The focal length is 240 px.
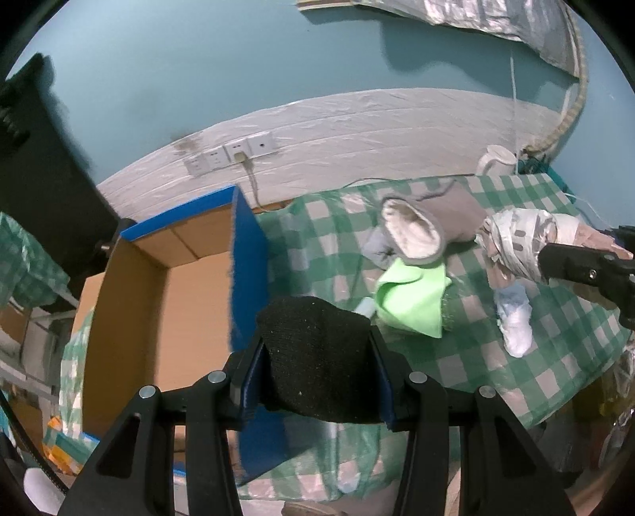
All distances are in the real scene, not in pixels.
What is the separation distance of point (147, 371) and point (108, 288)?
5.35 inches

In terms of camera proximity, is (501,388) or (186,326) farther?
(186,326)

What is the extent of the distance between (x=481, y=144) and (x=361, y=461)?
1.065 metres

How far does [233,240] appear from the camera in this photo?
0.225 metres

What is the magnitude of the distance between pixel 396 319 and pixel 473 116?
86.1cm

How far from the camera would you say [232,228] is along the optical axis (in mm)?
233

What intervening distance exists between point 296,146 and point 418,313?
2.305 feet

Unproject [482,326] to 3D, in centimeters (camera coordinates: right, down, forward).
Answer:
(20.8, 7.3, 24.6)

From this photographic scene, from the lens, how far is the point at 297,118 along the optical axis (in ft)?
2.183

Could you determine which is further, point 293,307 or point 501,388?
point 501,388

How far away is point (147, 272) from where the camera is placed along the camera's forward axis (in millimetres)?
349

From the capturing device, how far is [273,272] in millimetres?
329

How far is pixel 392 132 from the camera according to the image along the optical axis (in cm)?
71.4

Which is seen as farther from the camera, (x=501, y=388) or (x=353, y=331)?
(x=501, y=388)

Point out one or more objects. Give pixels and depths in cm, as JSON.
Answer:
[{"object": "white-blue sock", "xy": [514, 322], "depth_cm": 20.6}, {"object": "green cloth", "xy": [412, 301], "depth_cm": 26.0}, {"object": "open blue cardboard box", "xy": [249, 258], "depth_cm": 26.4}, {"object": "black knitted cloth", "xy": [317, 357], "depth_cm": 8.9}]

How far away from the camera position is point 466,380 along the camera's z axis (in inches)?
8.25

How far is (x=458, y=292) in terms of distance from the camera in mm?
280

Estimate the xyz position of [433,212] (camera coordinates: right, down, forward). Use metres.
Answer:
(0.131, -0.061, 0.245)
